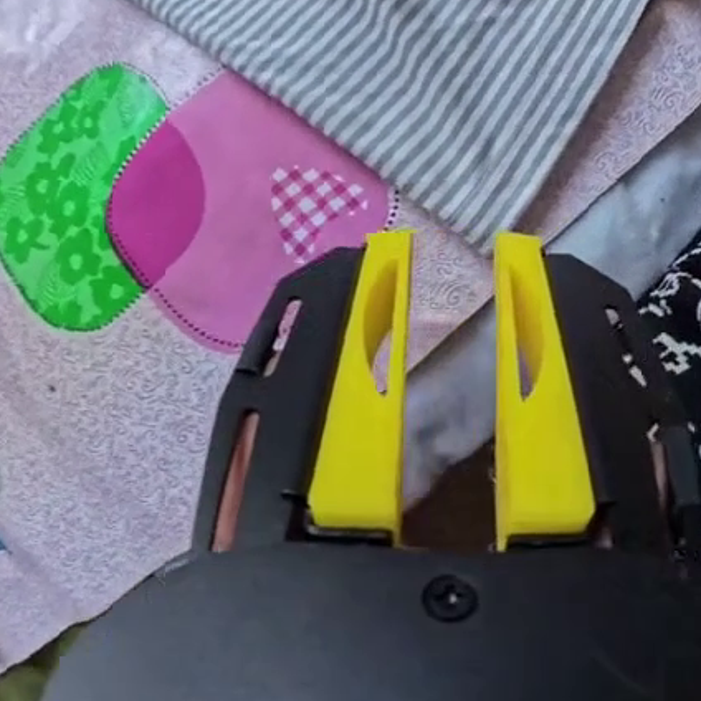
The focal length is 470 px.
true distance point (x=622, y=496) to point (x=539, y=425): 2 cm.
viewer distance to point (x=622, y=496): 6 cm.
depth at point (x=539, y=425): 8 cm.
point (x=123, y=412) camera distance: 26 cm.
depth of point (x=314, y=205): 23 cm.
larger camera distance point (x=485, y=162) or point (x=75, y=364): Point (x=75, y=364).
